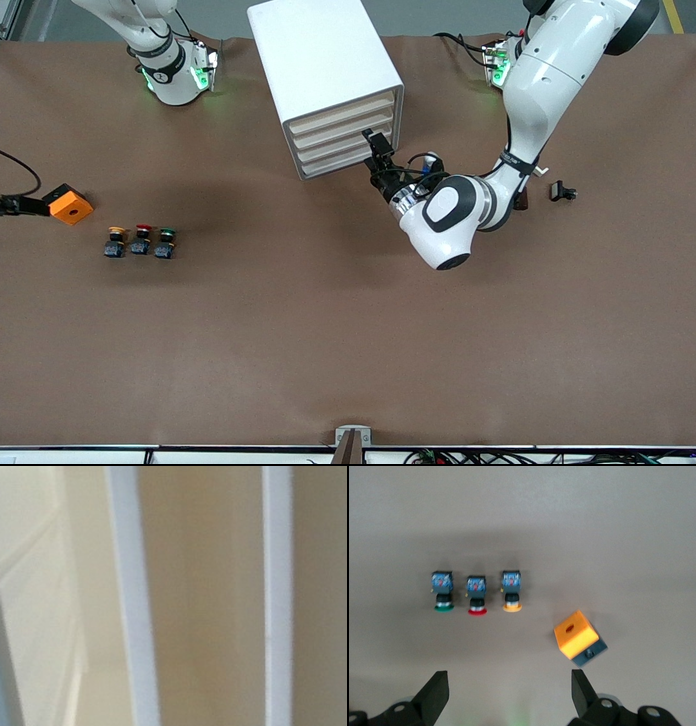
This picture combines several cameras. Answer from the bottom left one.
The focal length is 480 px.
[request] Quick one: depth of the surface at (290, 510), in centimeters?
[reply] 20.6 centimeters
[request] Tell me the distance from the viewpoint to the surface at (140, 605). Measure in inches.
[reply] 8.1 inches
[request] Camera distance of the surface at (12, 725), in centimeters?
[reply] 21.4 centimeters
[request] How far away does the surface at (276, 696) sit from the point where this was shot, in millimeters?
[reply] 232 millimeters
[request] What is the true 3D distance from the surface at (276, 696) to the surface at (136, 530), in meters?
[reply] 0.108 meters
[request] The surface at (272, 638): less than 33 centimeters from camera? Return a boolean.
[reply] true
